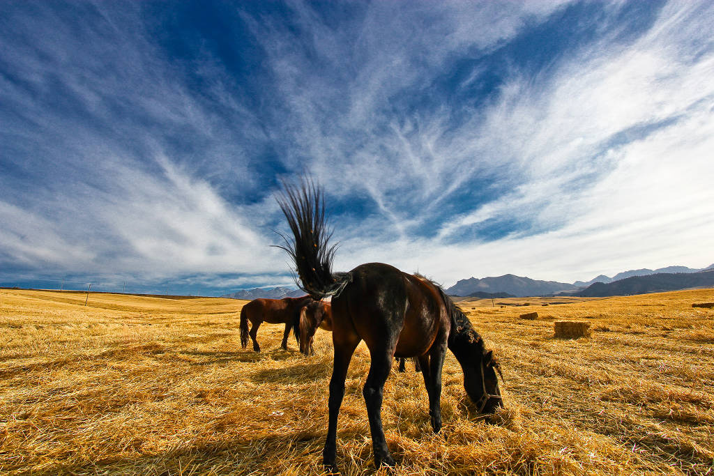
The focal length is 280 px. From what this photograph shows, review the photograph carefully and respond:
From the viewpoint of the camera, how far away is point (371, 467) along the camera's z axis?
10.2ft

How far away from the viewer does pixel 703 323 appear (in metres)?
13.3

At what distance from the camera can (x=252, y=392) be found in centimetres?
579

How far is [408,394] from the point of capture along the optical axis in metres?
5.45

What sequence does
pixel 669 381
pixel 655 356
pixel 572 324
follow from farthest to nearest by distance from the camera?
pixel 572 324
pixel 655 356
pixel 669 381

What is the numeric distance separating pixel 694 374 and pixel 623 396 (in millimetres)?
2871

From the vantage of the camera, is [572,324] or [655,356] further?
[572,324]

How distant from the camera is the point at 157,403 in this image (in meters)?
4.95

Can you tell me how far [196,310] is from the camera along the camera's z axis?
63.2 metres

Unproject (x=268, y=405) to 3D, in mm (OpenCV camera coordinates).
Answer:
(-1593, 3021, 4980)

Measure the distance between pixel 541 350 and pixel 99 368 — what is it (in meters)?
14.0

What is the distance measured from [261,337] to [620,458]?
49.7 feet

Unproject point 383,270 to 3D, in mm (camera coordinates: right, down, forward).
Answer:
(370, 454, 3900)

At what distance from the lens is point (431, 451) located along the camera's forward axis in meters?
3.27

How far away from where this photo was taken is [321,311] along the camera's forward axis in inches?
486

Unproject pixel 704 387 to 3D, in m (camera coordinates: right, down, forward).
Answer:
(7.10, 3.06, 5.64)

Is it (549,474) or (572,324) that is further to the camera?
(572,324)

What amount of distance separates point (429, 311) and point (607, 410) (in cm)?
384

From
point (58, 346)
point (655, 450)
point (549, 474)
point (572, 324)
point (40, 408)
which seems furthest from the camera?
point (572, 324)

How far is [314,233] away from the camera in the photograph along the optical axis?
3602mm

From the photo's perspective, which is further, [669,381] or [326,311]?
[326,311]

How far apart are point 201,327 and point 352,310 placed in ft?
76.8

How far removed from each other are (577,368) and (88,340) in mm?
17985
